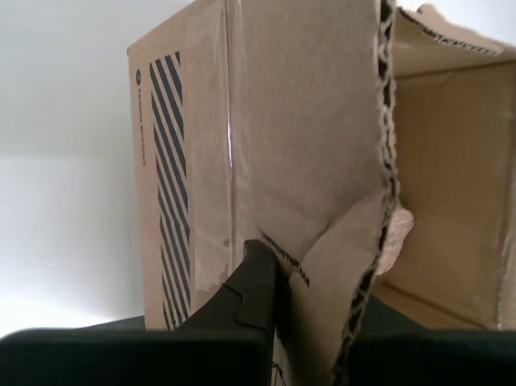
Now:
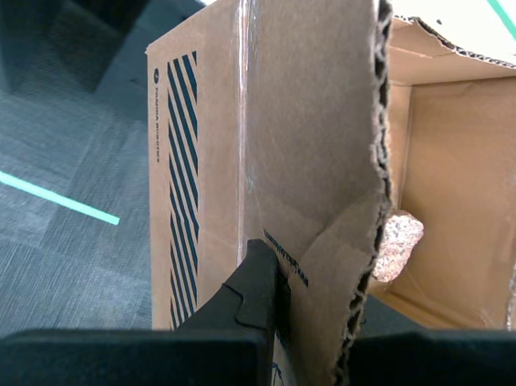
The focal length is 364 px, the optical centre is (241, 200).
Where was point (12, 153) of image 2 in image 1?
out of view
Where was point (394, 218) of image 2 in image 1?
hidden
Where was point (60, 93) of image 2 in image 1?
hidden
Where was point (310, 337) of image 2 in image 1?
on the gripper
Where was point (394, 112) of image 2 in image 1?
hidden
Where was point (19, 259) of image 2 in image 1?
hidden
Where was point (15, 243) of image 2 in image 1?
hidden
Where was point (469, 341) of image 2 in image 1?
on the gripper
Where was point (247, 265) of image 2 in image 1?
on the gripper
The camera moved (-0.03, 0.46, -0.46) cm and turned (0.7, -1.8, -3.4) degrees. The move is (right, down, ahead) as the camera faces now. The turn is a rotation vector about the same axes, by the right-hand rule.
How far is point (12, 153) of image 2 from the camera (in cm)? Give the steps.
In image 1: out of view, so can't triangulate
Depth by eye ~ 77.3 cm
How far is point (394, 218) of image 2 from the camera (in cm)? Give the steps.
In image 1: hidden, so can't triangulate
Depth by eye ~ 29.9 cm
